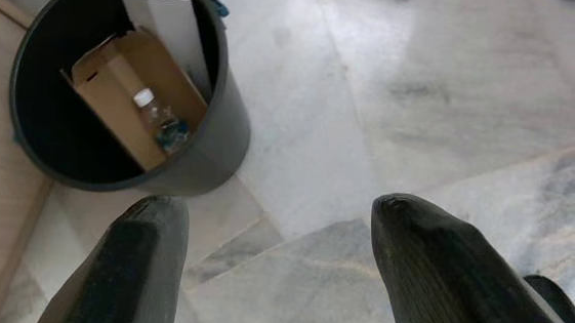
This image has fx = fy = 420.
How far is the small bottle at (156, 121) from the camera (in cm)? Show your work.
Physical size ≈ 5.3 cm
Opposite edges: (148, 130), (170, 108)
Size in the image = sqrt((170 - 148)^2 + (130 - 108)^2) = 31 px
Distance = focal length * physical size / size in the image = 420 * 5.3 / 31 = 71.8 cm
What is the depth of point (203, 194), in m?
0.75
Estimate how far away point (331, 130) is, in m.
0.72
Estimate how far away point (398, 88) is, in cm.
71.1
